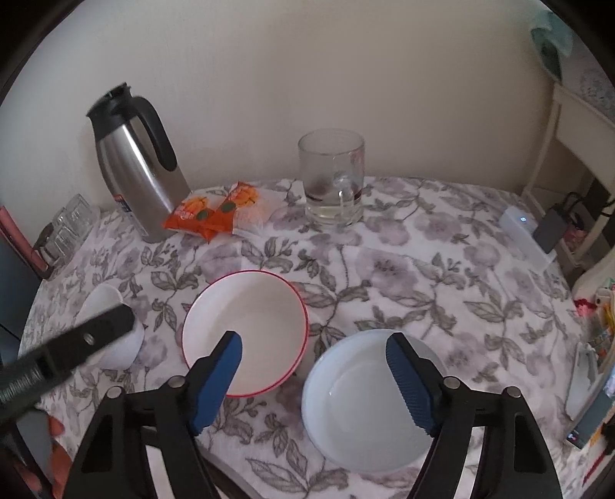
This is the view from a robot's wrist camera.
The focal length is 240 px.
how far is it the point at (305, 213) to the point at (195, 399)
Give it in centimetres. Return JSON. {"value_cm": 30}
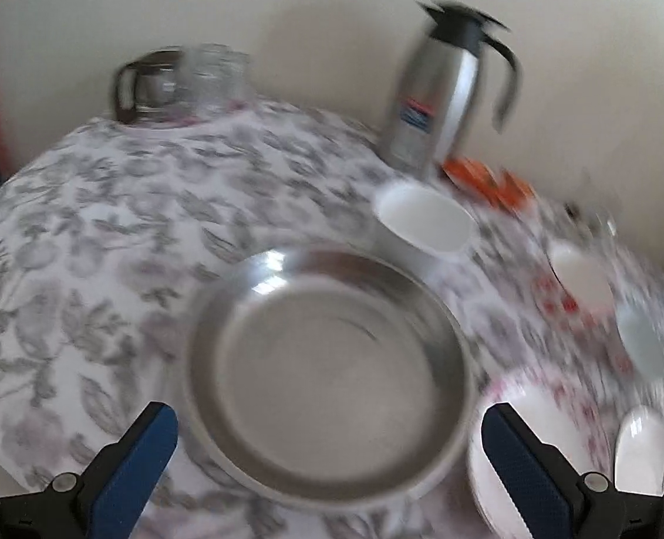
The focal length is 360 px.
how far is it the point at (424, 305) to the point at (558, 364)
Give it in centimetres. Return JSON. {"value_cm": 18}
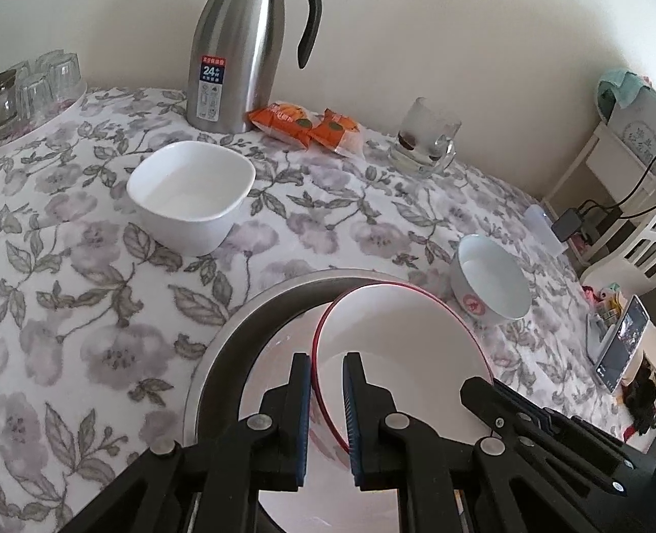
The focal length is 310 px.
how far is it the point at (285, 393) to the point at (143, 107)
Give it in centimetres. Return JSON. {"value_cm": 52}
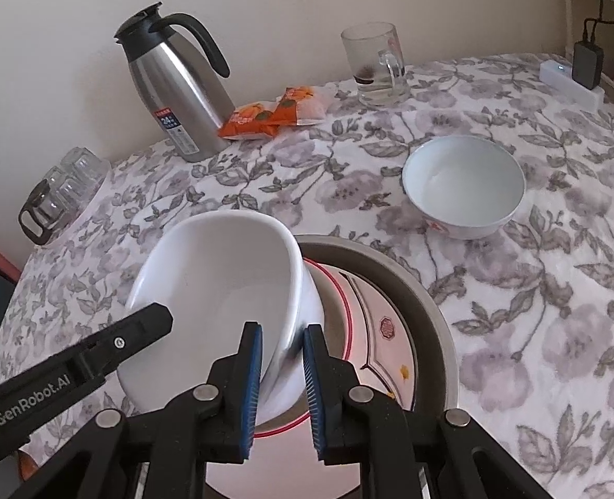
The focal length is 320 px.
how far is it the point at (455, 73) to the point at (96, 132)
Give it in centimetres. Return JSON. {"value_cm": 78}
